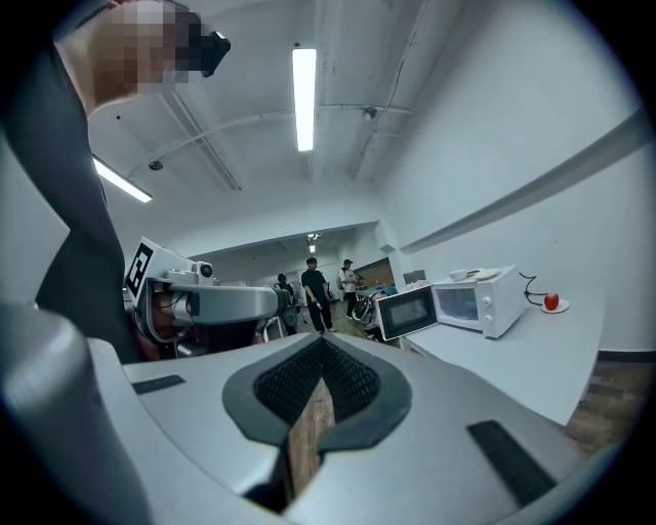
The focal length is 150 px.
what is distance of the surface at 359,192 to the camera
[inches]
121.8
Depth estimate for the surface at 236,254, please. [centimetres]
514.5
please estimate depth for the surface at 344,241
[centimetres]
564.0
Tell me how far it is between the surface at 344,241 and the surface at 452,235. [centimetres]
407.6
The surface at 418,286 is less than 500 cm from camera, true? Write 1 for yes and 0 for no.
1
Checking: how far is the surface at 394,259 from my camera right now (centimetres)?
303.6
